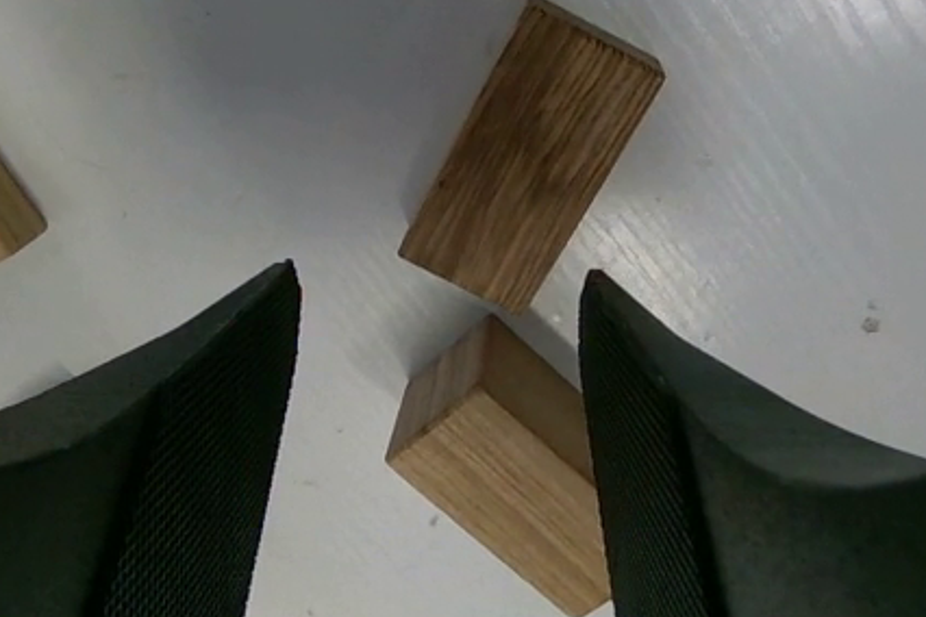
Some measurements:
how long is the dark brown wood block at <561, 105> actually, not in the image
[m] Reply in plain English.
I'd guess 0.060 metres.
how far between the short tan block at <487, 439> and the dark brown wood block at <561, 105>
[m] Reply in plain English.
Close to 0.070 metres.
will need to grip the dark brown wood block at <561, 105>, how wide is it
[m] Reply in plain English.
Roughly 0.029 metres.
